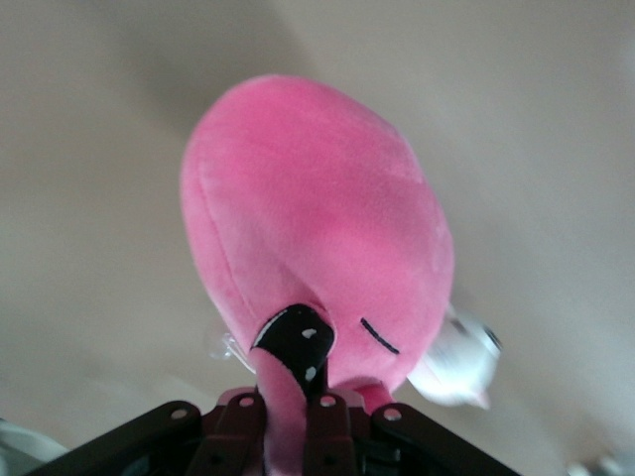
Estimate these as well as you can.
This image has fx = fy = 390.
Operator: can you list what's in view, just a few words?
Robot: pink plush toy, white object behind it, black gripper, pale ceiling
Operator: Can you tell how far the spot at <431, 34> is from the camera?
Robot: Roughly 0.377 m.
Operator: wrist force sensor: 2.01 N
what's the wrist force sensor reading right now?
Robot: 2.01 N
Operator: Which is farther from the spot the photo was taken from, the spot at <481, 259> or the spot at <546, 83>?
Robot: The spot at <481, 259>.
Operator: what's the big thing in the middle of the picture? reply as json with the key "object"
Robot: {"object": "plush toy"}
Operator: What's the range from the camera to the toy @ <317, 219>?
Robot: Roughly 0.178 m.
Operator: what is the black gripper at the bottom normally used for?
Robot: it's used for grabbing and holding things.
